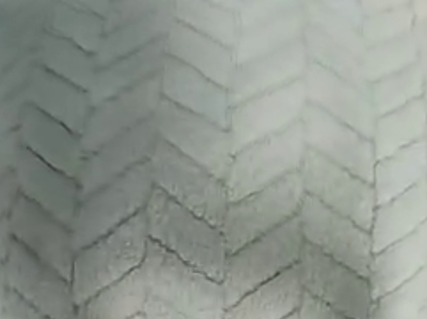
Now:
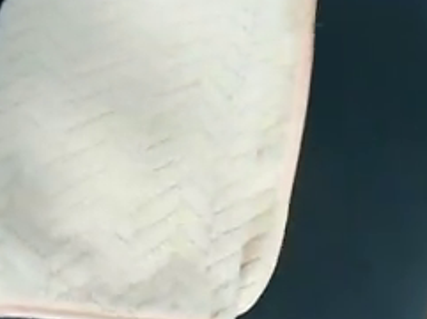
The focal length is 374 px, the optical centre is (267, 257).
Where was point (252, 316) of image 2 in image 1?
out of view
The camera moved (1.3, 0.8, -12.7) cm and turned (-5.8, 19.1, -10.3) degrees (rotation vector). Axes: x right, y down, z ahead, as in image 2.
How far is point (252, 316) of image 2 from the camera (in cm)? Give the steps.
In image 1: out of view, so can't triangulate
Depth by eye ≈ 28.3 cm
